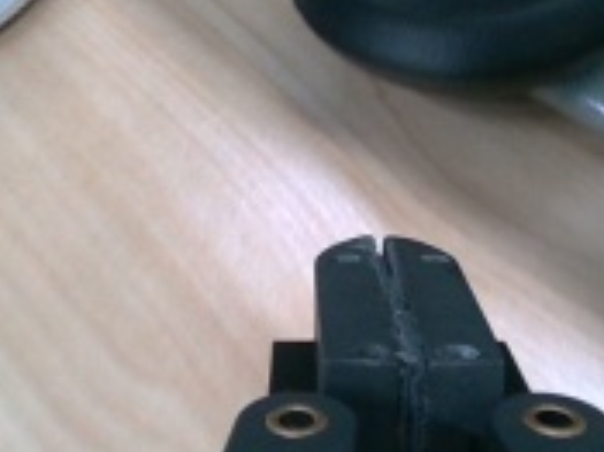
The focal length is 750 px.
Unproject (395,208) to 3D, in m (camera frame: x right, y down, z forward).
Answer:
(0.022, -0.004, 0.178)

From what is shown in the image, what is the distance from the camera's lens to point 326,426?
0.070 m

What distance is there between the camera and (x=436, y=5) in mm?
157

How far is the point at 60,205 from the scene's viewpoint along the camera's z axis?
0.201 metres

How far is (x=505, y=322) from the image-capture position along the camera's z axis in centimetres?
15.7

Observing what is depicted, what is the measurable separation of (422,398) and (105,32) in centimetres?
18.7

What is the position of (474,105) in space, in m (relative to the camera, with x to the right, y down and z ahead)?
(0.043, -0.030, 0.187)

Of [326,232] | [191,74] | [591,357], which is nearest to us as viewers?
[591,357]

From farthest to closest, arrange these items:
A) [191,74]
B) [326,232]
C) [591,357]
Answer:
1. [191,74]
2. [326,232]
3. [591,357]

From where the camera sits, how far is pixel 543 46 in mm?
153

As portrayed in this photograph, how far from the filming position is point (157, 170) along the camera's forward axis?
0.655 feet

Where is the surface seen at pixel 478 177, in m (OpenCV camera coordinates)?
(0.042, -0.011, 0.177)

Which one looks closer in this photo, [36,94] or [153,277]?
[153,277]

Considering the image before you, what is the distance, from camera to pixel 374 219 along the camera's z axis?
17.7cm

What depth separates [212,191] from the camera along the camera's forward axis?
0.192 m

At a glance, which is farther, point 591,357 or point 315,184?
point 315,184

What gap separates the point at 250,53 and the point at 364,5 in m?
0.057

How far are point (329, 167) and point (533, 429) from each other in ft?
0.407

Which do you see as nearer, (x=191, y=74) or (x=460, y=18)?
(x=460, y=18)

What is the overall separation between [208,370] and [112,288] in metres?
0.035

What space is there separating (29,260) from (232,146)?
0.198 feet

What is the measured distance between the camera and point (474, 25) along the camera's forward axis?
0.154 metres

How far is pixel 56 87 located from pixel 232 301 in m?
0.094
